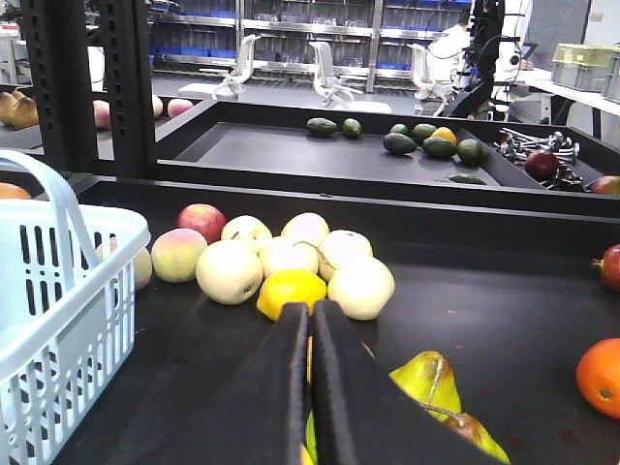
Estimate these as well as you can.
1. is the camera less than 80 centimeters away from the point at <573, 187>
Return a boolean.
false
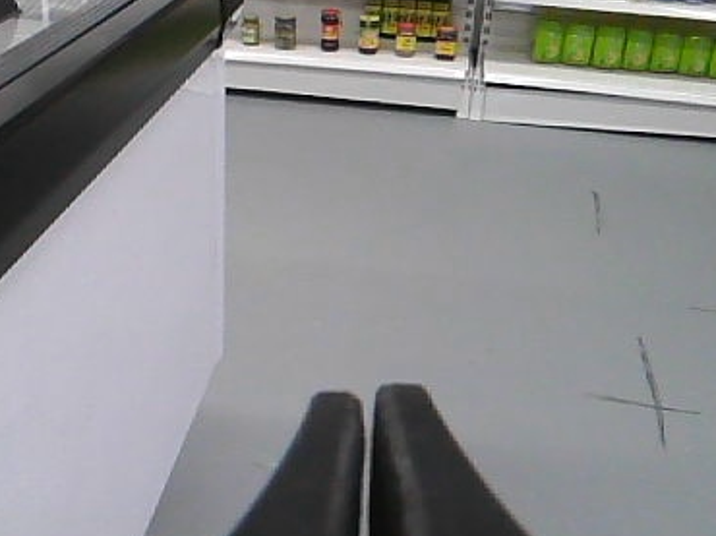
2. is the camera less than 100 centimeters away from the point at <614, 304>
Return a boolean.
false
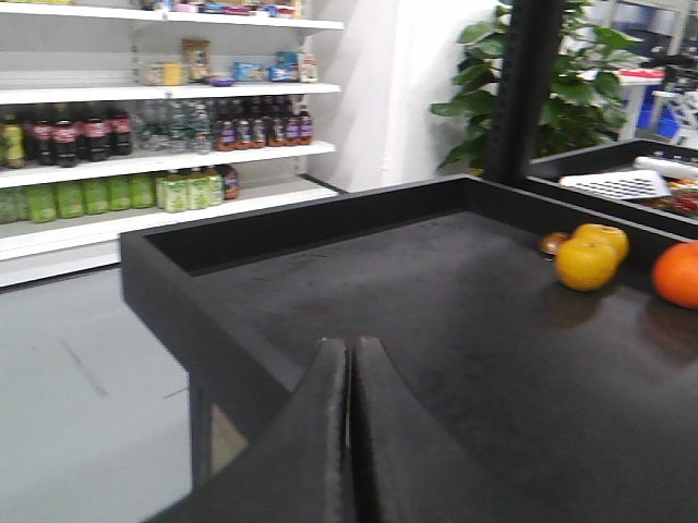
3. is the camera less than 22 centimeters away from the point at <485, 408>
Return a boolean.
false
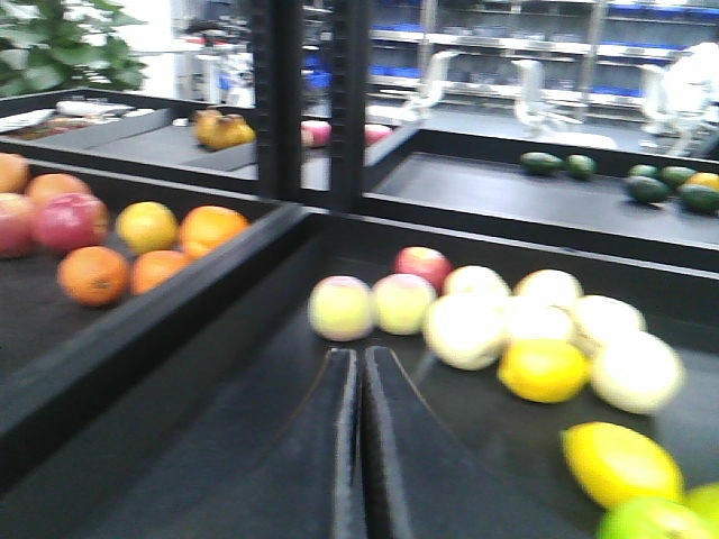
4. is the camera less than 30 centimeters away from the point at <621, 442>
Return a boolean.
false
